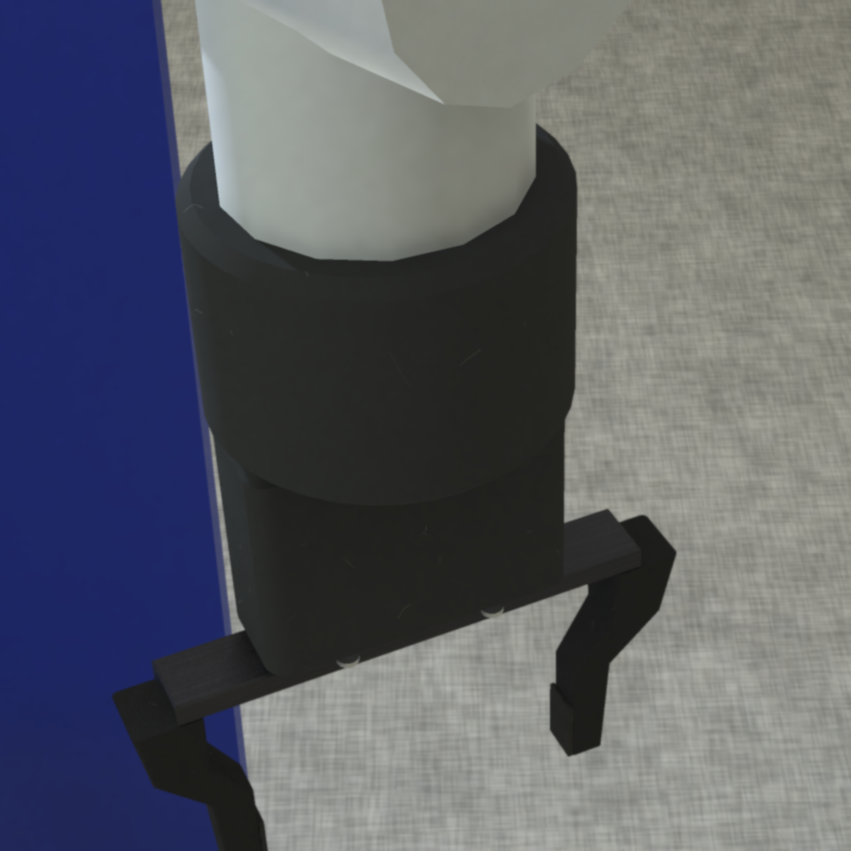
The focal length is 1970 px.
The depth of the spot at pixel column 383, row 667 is 2.09 metres.
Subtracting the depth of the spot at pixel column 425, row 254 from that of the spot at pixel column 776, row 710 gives 1.69 metres.
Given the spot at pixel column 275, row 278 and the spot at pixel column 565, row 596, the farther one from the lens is the spot at pixel column 565, row 596.
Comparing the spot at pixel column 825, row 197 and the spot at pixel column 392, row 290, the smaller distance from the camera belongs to the spot at pixel column 392, row 290.
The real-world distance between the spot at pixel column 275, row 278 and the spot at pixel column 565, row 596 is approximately 1.85 metres.
